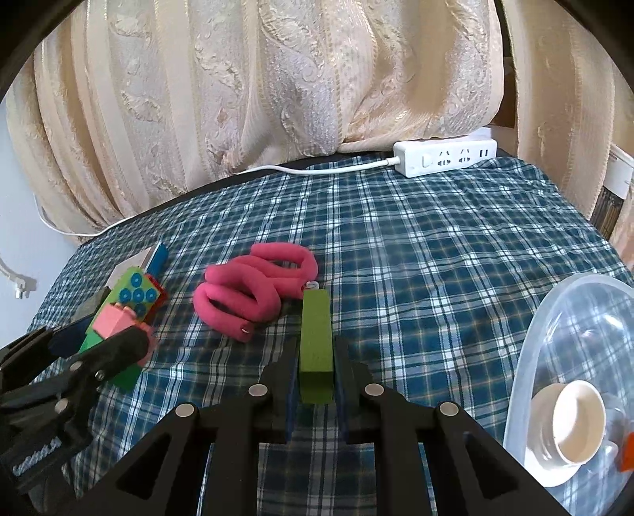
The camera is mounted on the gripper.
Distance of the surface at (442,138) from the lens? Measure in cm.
26.6 cm
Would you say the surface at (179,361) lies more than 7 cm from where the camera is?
yes
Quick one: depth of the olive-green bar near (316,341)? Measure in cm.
11.1 cm
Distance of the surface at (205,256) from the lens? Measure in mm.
255 mm
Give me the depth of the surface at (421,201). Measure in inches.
9.6 in
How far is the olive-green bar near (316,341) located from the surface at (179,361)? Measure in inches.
4.9 in
